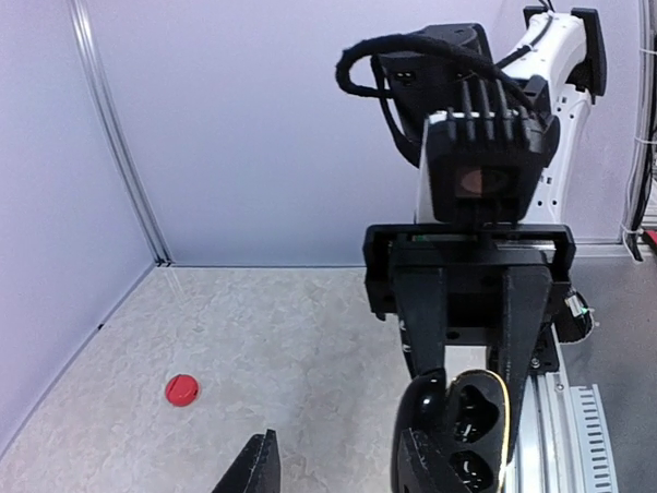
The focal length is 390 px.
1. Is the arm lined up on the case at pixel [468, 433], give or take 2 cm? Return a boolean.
False
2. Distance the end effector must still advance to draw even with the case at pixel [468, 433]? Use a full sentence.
The forward distance from the fingertips along the gripper's axis to the case at pixel [468, 433] is 1.6 cm.
